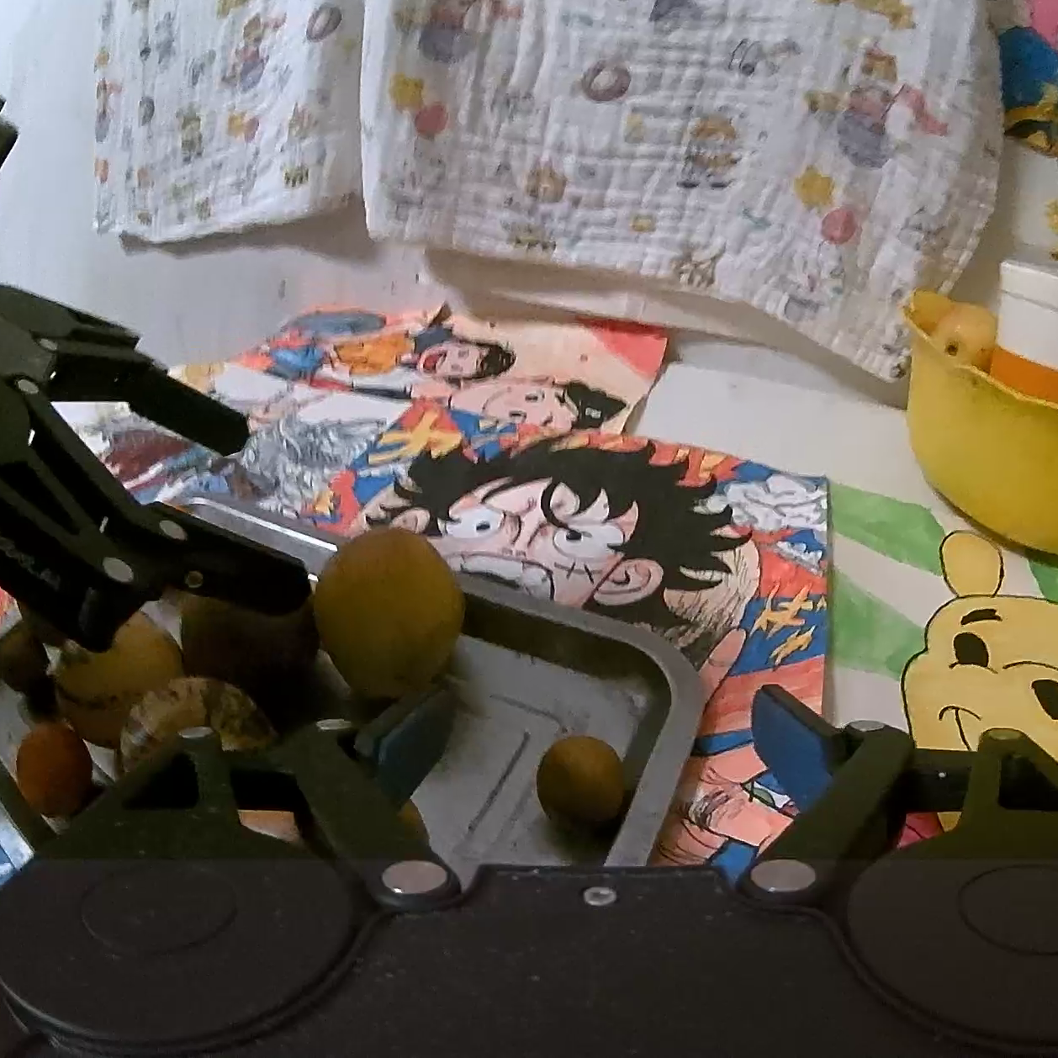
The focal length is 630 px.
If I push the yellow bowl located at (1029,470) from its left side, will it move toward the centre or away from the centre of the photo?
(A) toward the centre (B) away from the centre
(B) away from the centre
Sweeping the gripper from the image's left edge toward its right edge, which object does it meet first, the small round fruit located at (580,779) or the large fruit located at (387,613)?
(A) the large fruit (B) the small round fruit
(A) the large fruit
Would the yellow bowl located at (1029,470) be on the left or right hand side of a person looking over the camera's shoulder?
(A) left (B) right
(B) right
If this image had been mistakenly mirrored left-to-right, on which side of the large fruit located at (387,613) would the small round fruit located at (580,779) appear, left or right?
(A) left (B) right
(A) left
